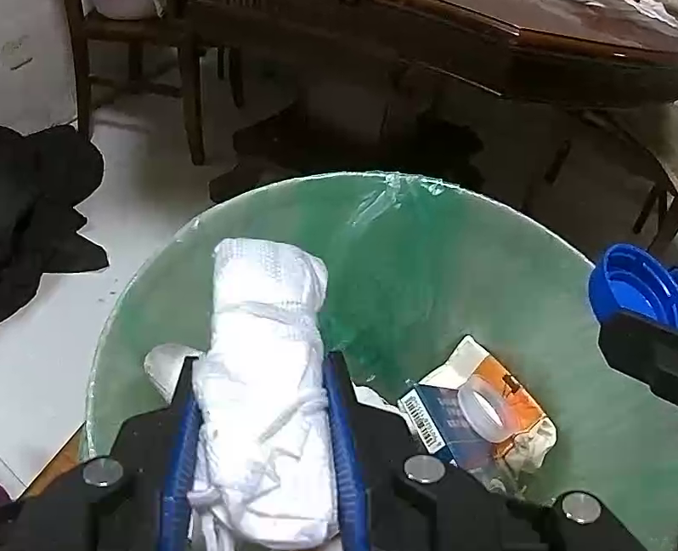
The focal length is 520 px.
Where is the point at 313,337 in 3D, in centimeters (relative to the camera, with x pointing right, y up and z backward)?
(-0.6, -1.4, -11.9)

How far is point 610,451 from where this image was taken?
0.726 feet

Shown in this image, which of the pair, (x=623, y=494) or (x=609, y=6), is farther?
(x=609, y=6)

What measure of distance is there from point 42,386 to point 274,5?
2.850 feet

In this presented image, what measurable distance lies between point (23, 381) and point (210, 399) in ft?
3.508

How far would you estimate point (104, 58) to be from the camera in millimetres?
1489

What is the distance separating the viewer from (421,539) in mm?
71

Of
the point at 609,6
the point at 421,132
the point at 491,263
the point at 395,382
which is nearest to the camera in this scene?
the point at 491,263

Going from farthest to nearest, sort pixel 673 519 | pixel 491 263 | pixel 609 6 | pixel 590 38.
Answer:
pixel 609 6 > pixel 590 38 > pixel 491 263 > pixel 673 519

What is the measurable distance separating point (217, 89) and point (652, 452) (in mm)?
1790

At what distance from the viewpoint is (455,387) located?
11.79 inches

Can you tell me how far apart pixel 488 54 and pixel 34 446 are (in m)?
0.999

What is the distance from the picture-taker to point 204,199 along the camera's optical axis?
135.3 cm

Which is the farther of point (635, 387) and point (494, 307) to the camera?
point (494, 307)

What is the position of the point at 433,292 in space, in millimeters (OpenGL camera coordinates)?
(56, -10, -302)

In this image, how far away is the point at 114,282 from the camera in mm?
1141

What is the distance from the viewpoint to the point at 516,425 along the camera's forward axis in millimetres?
273

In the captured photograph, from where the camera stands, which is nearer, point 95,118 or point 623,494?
point 623,494

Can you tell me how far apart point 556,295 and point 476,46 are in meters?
0.299

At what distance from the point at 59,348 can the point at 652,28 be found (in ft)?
4.018

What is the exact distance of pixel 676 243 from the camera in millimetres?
1456

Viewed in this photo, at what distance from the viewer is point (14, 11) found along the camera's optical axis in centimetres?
113.8

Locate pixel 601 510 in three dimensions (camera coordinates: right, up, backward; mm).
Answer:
(43, -37, -70)
